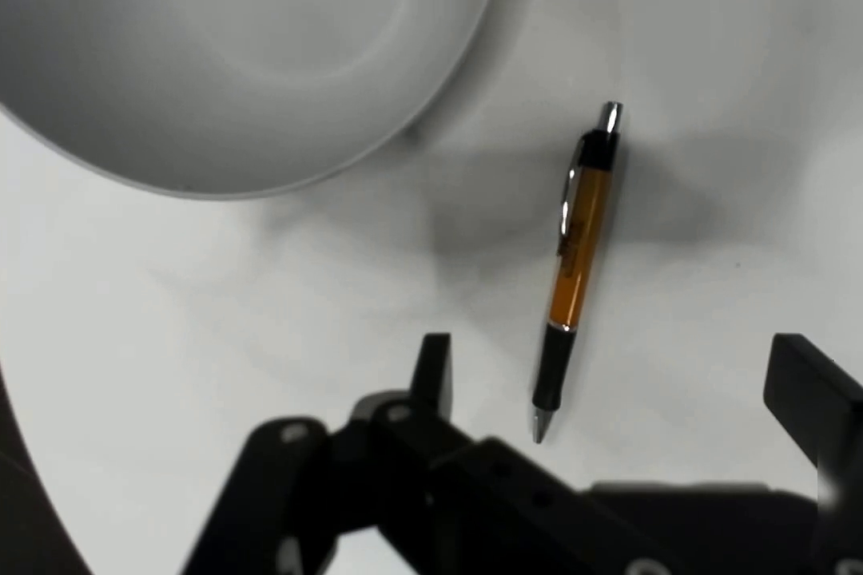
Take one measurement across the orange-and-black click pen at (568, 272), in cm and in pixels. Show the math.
Physical size ≈ 13.9 cm
Edge pixels: (534, 438), (604, 105)
Apparent size = √((604 − 534)² + (438 − 105)²) = 340 px
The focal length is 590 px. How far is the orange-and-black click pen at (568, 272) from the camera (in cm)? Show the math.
Distance from the camera = focal length × physical size / apparent size = 590 × 13.9 / 340 = 24.1 cm
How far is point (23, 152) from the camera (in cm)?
24.3
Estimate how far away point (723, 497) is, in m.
0.094
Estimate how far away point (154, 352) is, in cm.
25.9
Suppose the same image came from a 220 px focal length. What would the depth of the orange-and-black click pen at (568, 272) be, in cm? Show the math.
Distance from the camera = focal length × physical size / apparent size = 220 × 13.9 / 340 = 9.0 cm
